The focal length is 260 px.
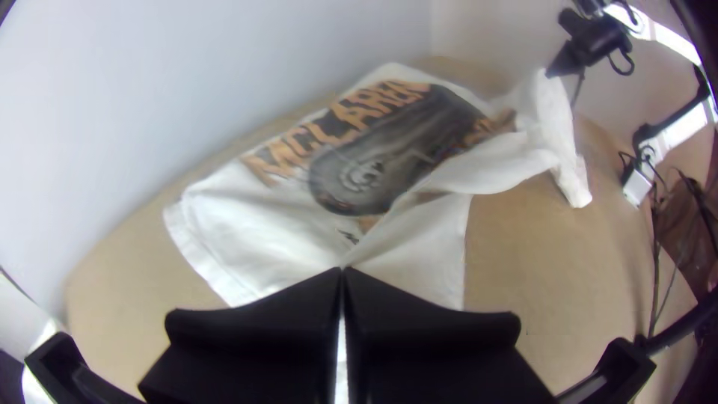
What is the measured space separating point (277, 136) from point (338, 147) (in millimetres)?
129

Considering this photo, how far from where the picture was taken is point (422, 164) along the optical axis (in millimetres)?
351

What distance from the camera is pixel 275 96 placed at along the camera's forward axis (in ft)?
2.140

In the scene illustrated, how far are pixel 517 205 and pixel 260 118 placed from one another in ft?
2.089

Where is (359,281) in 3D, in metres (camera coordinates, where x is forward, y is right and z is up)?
(0.080, 0.006, -0.024)

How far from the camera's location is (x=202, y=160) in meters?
0.603

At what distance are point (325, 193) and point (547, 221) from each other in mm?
304

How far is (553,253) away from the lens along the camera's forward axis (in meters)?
0.232

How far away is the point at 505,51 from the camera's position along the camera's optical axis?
0.744 m

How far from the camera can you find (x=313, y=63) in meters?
0.666

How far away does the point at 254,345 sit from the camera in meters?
0.038

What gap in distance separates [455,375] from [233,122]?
695 millimetres

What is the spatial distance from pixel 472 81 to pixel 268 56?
0.540 meters

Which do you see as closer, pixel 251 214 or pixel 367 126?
pixel 251 214

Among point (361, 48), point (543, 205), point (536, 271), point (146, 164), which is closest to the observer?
point (536, 271)

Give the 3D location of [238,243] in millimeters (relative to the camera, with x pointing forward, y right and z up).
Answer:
(283, -119, -43)

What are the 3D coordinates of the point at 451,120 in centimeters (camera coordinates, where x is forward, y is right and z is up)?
(40.5, 19.3, 15.1)

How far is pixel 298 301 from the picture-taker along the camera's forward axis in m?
0.063

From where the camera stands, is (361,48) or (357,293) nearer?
(357,293)

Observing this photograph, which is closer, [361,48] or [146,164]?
[146,164]

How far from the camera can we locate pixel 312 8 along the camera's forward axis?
1.814 feet

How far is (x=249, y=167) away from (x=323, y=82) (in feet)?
1.576

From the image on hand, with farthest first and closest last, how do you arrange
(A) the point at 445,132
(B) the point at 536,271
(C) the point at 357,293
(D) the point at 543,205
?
1. (A) the point at 445,132
2. (D) the point at 543,205
3. (B) the point at 536,271
4. (C) the point at 357,293
